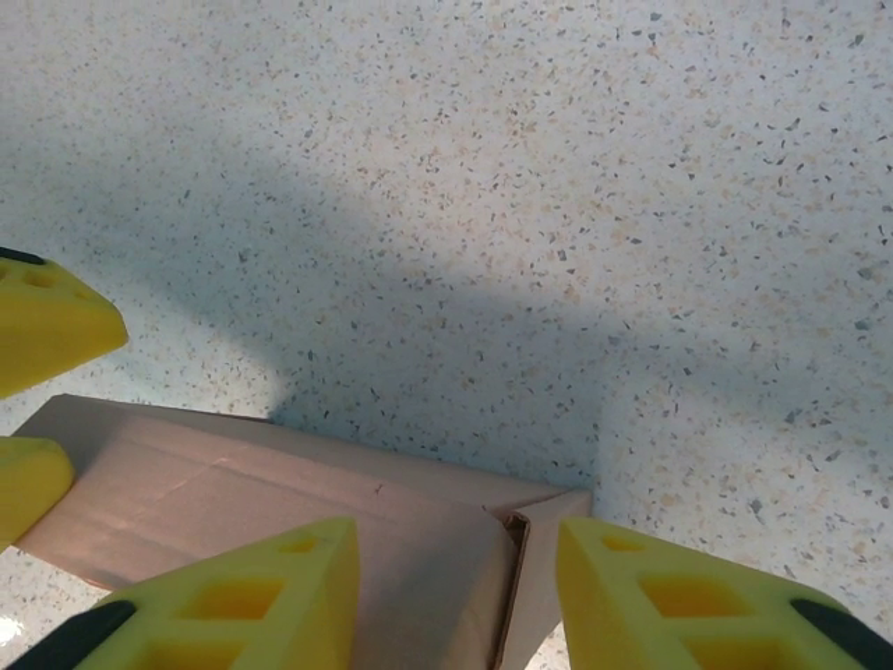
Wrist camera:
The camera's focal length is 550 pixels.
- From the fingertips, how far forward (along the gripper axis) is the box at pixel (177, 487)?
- Approx. 0.035 metres.
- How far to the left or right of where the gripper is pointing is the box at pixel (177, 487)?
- My estimate is 0.068 metres to the left.
